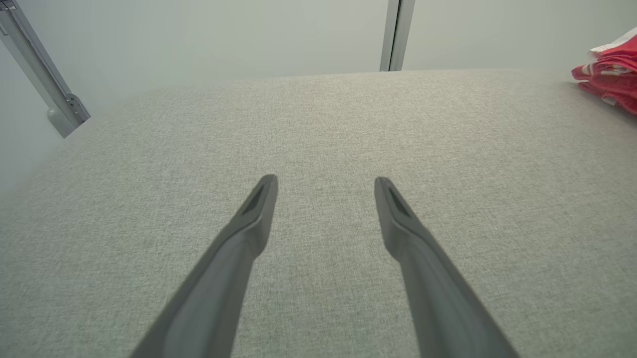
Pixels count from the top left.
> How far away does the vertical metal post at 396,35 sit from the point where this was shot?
72.6 cm.
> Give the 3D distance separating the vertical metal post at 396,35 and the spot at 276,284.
79.5 cm.
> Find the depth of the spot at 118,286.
15.5 cm.
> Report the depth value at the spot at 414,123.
27.8 cm.
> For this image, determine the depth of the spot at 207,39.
68.1 cm.
